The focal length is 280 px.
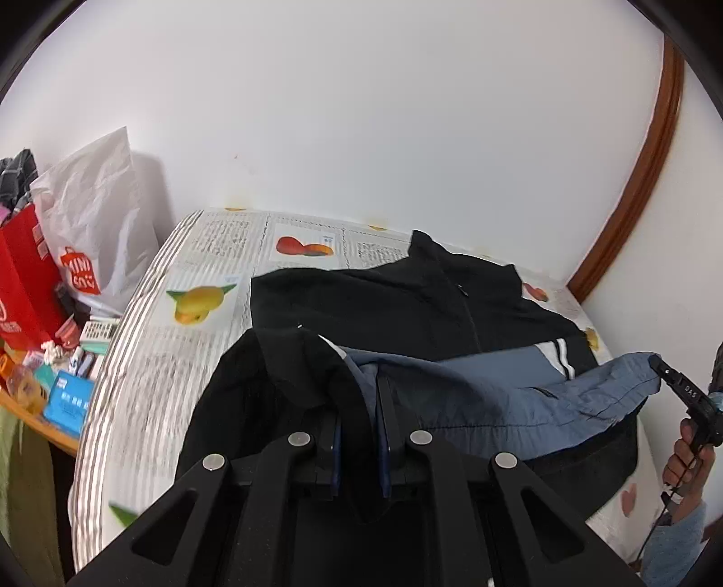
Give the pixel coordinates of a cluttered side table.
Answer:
(68, 398)

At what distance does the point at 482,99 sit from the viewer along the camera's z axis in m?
0.315

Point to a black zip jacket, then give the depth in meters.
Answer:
[406,297], 0.342 meters

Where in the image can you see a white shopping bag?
(91, 225)

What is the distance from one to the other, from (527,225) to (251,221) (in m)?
0.554

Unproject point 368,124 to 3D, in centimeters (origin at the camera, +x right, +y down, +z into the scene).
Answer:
(1.9, -28.9, 35.0)

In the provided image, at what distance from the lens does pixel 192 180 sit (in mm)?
367

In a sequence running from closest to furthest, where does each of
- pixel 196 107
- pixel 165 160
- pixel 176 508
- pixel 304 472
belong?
pixel 176 508 → pixel 304 472 → pixel 196 107 → pixel 165 160

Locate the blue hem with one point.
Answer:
(564, 398)

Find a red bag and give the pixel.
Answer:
(22, 280)

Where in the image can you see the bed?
(203, 252)

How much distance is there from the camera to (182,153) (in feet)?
1.080

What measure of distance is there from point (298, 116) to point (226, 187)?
16.6 cm

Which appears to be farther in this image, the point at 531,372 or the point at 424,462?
the point at 531,372

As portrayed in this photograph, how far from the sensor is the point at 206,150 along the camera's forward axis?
1.105ft

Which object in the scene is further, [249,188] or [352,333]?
[249,188]

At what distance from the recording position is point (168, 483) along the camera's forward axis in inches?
5.82

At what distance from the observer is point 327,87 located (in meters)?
0.299

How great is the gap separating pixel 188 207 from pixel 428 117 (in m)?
0.434

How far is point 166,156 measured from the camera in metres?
0.323

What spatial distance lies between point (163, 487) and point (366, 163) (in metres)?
0.484

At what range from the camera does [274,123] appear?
1.084 ft

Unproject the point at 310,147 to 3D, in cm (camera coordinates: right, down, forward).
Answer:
(-6.9, -25.8, 36.7)
